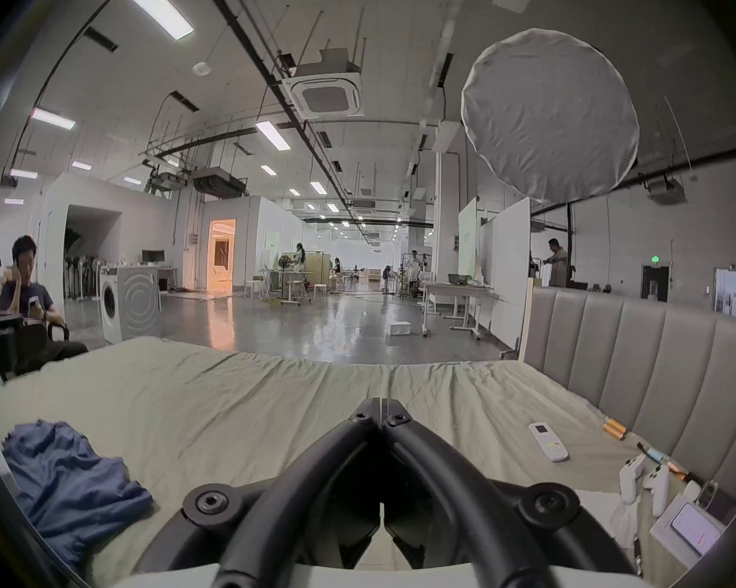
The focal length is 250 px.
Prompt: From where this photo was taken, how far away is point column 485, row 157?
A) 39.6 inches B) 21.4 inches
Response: A)

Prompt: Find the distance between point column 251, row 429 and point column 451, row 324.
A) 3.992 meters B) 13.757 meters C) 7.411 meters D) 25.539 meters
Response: A)

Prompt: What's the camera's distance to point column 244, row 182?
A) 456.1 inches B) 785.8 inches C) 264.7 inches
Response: C)

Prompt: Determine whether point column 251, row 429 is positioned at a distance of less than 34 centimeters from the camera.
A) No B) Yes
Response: A)

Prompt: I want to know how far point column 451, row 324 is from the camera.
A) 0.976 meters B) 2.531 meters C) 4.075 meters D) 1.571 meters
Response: C)

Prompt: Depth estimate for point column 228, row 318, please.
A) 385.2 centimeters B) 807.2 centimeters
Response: A)

